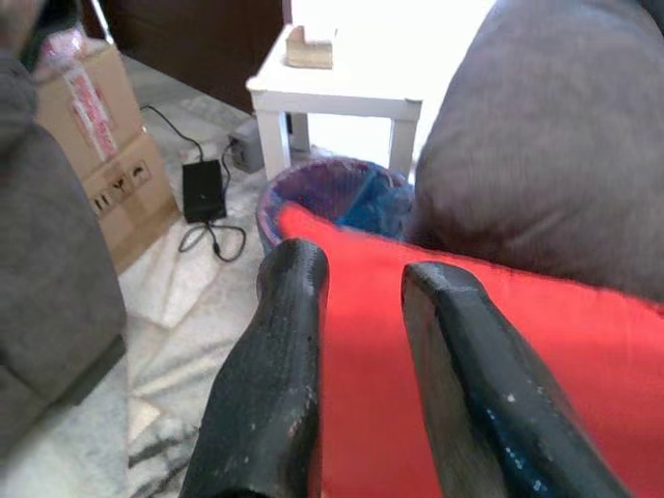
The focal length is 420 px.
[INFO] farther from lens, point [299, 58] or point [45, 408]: point [299, 58]
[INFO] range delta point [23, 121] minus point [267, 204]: -9.3 inches
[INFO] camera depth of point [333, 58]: 32.2 inches
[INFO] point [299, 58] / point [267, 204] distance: 13.0 inches
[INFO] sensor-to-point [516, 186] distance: 11.4 inches
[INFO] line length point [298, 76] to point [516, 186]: 24.9 inches
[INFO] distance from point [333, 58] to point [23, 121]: 21.5 inches
